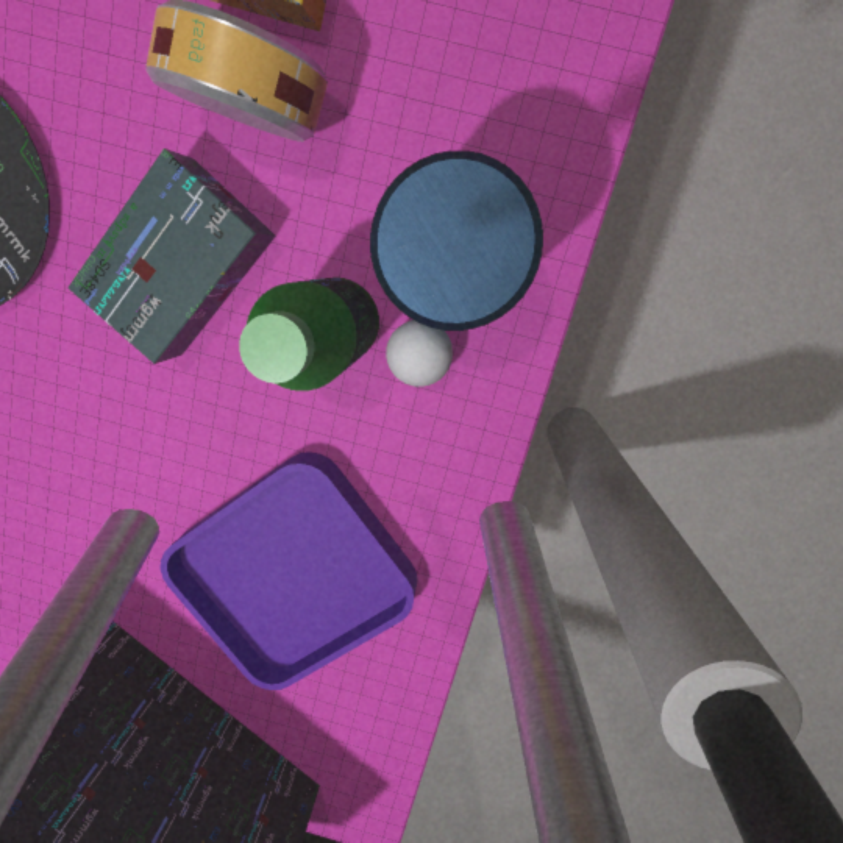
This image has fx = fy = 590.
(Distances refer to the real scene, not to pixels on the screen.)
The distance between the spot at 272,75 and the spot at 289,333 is 4.9in.
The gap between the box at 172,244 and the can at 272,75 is 1.1in.
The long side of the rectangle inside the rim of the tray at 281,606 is 5.3in.
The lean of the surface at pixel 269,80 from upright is 49°.
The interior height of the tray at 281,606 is 0.8in.
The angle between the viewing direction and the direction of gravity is 16°.
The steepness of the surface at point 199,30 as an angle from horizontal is 5°.
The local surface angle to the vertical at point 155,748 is 0°.
